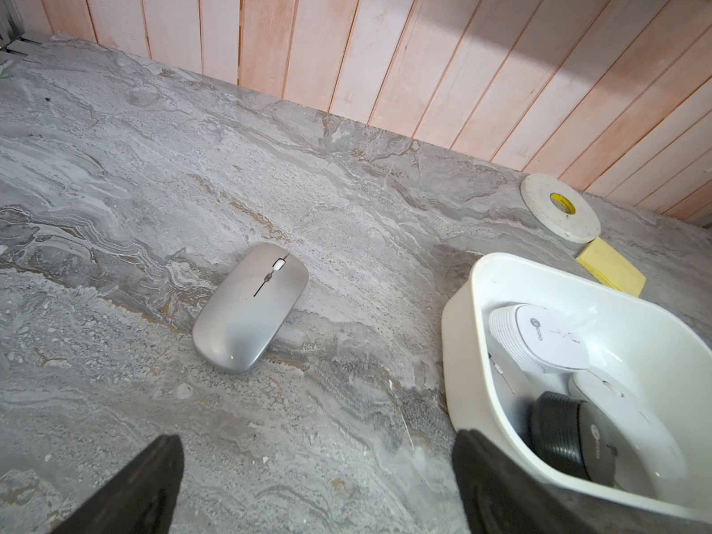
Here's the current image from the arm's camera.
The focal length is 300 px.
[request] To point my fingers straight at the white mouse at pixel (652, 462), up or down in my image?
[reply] down
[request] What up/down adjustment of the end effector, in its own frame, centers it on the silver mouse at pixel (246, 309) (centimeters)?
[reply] down: 3.5 cm
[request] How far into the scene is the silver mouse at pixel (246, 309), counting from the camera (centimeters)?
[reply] approx. 22.1 cm
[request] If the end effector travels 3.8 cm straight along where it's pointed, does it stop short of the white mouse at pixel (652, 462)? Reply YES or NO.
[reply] YES
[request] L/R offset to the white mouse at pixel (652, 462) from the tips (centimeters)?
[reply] right: 25.7 cm
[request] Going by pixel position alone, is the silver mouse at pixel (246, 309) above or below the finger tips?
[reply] above
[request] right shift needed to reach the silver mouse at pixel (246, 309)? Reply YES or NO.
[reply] NO
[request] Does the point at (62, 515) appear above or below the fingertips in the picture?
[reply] below
